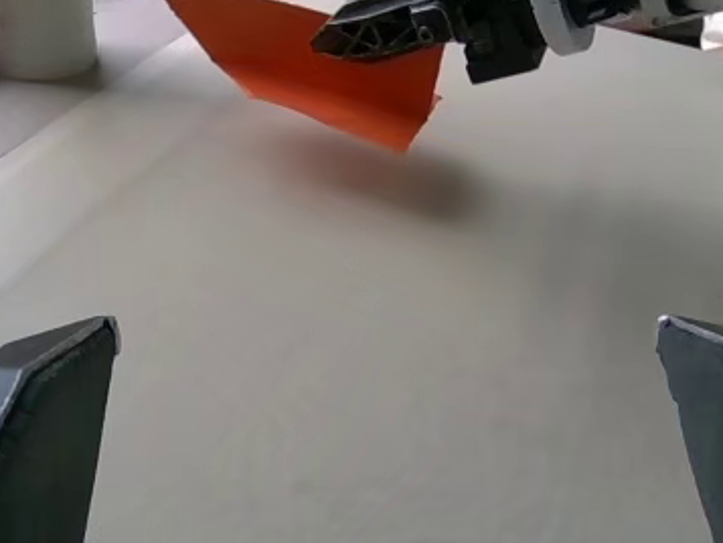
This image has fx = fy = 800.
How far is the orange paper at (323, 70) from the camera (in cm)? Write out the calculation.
Actual size: about 12.6 cm
Edge pixels: (191, 31), (432, 103)
Size in pixels = sqrt((432 - 191)^2 + (103 - 31)^2) = 252 px
Depth = focal length * actual size / size in pixels = 800 * 12.6 / 252 = 40.0 cm
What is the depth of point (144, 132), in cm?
39.3
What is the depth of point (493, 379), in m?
0.28
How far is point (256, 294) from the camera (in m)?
0.30
